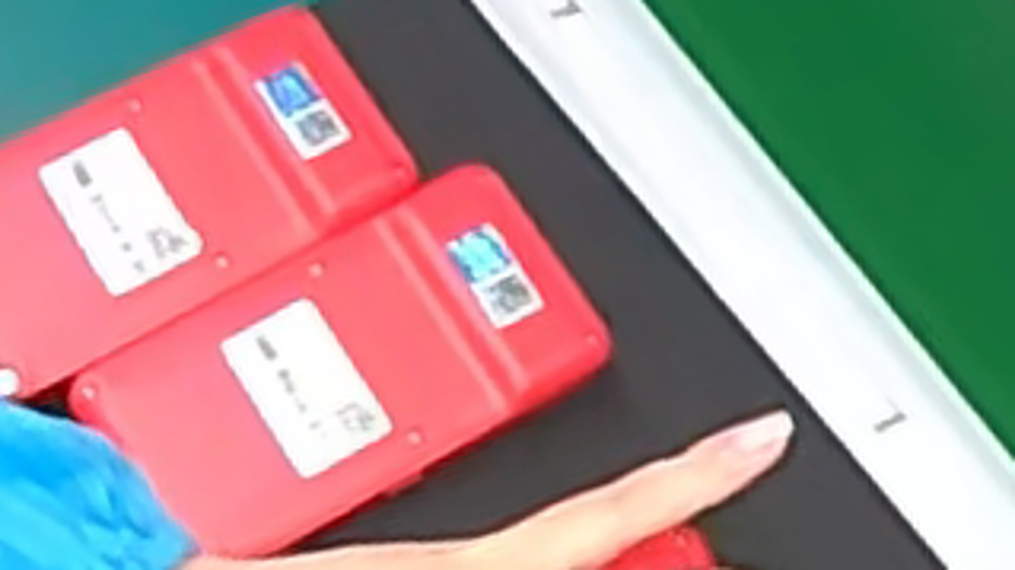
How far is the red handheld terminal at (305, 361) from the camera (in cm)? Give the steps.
Endpoints: (150, 485), (559, 254)
Actual size ≈ 11.4 cm
Apparent size = √((559 - 150)² + (485 - 254)²) = 470 px
Focal length ≈ 1990 px
Depth = focal length × actual size / apparent size = 1990 × 11.4 / 470 = 48.3 cm
